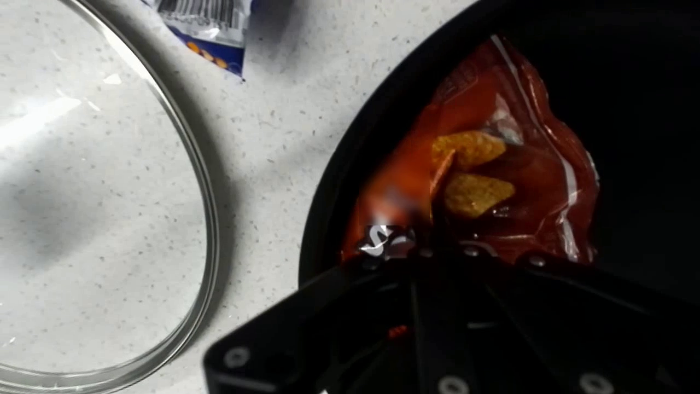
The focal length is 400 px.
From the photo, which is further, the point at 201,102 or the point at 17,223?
the point at 17,223

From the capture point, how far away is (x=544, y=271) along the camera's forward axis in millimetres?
113

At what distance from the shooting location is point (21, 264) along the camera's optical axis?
9.82 inches

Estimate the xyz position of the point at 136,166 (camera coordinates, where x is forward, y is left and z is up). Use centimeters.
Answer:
(22.3, 12.1, 1.4)

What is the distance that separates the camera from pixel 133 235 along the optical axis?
239 millimetres

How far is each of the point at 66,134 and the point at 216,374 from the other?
0.20m

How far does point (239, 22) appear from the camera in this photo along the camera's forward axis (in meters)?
0.15

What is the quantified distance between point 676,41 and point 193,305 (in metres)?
0.29

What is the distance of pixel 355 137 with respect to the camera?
0.496ft

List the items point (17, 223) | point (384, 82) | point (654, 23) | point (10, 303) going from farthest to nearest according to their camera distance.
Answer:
point (10, 303) > point (17, 223) > point (654, 23) > point (384, 82)

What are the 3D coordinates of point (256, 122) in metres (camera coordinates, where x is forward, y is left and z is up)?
(0.211, 0.051, 0.037)

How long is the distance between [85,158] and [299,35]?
0.456ft

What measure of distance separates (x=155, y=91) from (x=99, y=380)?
212mm

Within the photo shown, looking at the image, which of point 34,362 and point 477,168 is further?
point 34,362

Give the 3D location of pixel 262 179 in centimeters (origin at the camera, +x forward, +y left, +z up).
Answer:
(22.2, 5.1, 0.7)

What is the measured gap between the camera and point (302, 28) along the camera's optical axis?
0.19 m

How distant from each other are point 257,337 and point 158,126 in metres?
0.16

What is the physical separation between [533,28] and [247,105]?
14.2 centimetres

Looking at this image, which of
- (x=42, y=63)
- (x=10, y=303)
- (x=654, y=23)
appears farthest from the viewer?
(x=10, y=303)

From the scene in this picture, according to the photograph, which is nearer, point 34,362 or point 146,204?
point 146,204

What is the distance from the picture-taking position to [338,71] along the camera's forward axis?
0.656 feet

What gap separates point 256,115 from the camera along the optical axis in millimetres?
210

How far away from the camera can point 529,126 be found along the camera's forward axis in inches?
6.05
